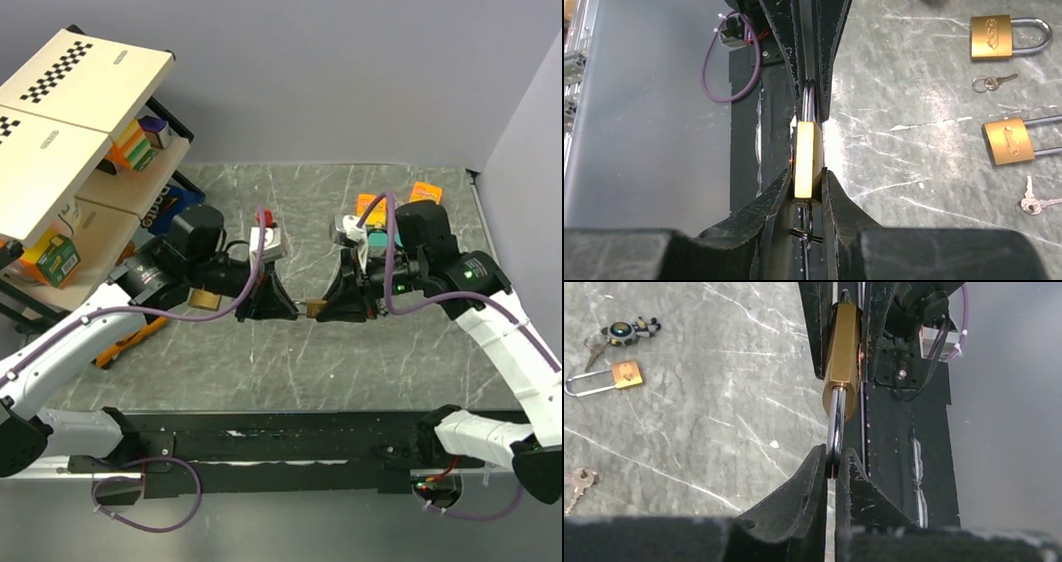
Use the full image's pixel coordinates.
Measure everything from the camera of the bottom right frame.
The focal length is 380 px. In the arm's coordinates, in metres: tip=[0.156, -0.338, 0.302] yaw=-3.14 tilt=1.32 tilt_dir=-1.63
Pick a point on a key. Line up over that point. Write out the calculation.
Key: at (594, 347)
Spot straight below the gripper: (836, 455)
Gap right in the image ≈ -0.219 m
Gap up in the image ≈ 0.186 m
Image right, in the arm's axes = (cos(yaw), sin(yaw)) = (cos(-3.14), sin(-3.14)) = (-1.000, -0.002)
Image up, in the arm's axes = (-sin(yaw), cos(yaw)) = (0.002, -1.000)
Move = gap right × image right + gap up × image up = -0.219 × (-1.000, -0.002) + 0.186 × (0.002, -1.000) = (0.219, -0.186) m
Goal = tip + move = (0.156, -0.338) + (0.219, -0.186) = (0.375, -0.524) m
Length of the move = √(0.219² + (-0.186)²) = 0.287 m
Lined up to begin with (within 0.02 m)? 0.287 ≥ 0.02, so no
